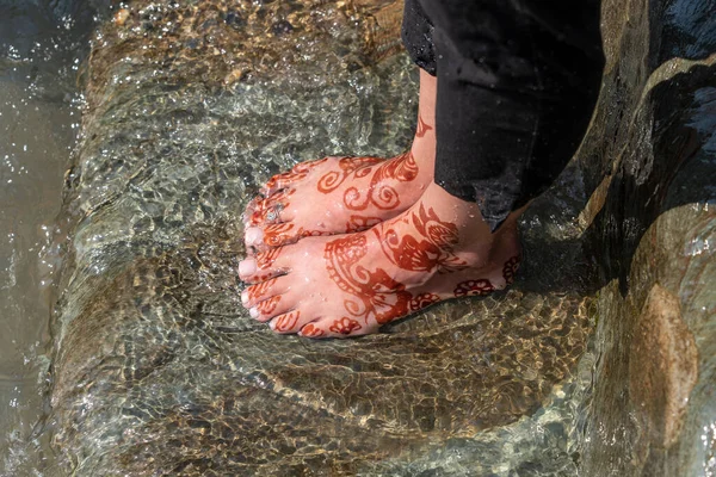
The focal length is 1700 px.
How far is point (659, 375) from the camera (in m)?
1.221
